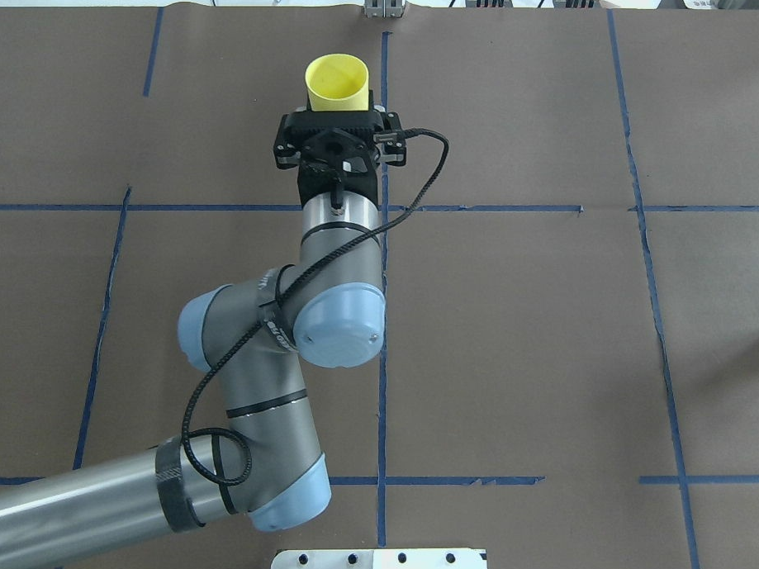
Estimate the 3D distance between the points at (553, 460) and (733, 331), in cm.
32.7
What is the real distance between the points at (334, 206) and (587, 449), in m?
0.49
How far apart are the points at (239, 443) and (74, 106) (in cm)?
74.2
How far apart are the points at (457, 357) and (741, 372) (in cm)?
40.0
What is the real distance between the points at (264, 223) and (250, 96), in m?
0.24
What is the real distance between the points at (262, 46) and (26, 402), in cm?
67.2
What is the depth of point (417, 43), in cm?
101.4
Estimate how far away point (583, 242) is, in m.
0.88
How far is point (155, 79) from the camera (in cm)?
97.3
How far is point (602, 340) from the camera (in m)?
0.83
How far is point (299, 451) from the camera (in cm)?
51.1
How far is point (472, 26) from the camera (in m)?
1.02
